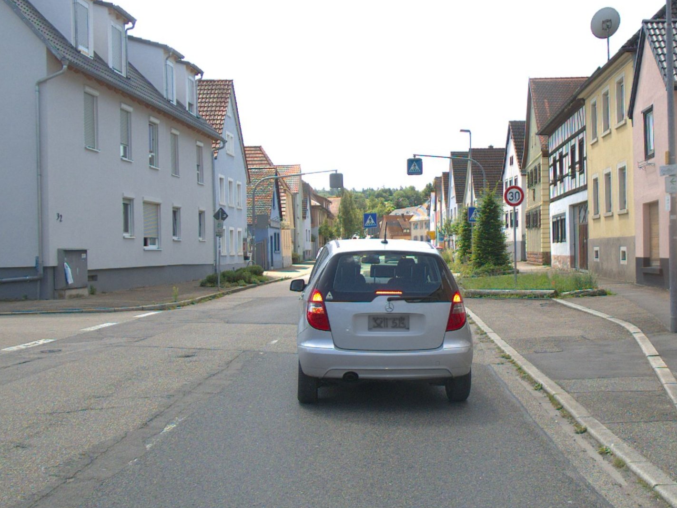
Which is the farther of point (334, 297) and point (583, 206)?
point (583, 206)

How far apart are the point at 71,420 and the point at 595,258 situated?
2659cm

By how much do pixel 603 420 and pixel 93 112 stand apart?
2180cm

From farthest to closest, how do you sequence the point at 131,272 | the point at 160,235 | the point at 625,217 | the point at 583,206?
1. the point at 583,206
2. the point at 160,235
3. the point at 131,272
4. the point at 625,217

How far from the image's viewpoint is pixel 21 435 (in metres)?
6.44

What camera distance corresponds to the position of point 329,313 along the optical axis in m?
7.32

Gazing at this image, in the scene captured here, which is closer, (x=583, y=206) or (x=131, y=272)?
(x=131, y=272)

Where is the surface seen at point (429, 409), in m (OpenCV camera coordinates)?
(0.86, 1.42, 7.31)

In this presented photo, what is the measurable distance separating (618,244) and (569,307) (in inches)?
400

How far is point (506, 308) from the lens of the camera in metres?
18.1

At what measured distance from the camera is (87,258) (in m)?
23.9

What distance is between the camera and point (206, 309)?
19932 mm

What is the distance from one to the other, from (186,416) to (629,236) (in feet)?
69.5

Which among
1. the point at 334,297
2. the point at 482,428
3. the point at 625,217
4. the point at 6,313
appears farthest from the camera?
the point at 625,217

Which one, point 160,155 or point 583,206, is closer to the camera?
point 160,155

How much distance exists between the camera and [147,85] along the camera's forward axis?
31.1 metres

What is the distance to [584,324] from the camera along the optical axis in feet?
45.5

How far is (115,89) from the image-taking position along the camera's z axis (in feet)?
84.2

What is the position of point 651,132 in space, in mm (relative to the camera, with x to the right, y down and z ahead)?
(9201, -3411, 22115)

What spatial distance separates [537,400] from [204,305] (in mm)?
14622

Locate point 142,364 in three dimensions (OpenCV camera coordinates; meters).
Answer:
(-2.56, 1.38, 10.27)

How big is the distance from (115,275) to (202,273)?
9605 mm

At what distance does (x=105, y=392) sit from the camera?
8.31m
